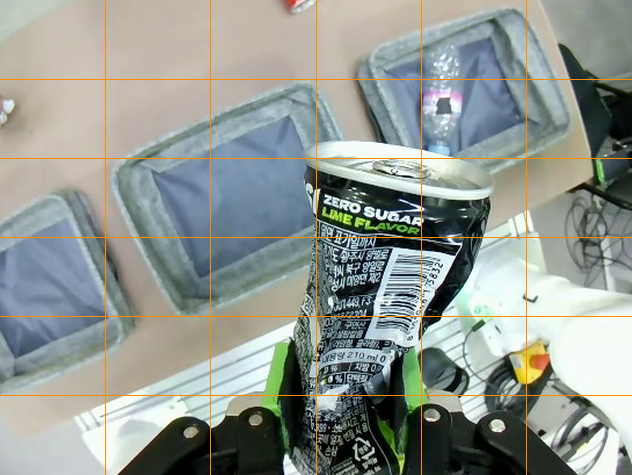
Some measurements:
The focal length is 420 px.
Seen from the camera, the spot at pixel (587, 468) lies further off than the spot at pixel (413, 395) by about 0.765 m.
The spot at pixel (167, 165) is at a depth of 0.547 m.
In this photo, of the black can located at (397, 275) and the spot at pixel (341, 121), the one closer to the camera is the black can located at (397, 275).
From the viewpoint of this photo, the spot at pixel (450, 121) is 0.573 m away.
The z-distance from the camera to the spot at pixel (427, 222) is 0.101 m.
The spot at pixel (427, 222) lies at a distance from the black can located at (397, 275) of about 0.018 m.
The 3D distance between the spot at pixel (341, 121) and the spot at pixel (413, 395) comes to 0.525 m.
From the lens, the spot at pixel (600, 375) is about 0.449 m away.
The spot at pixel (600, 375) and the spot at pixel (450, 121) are 0.414 m apart.
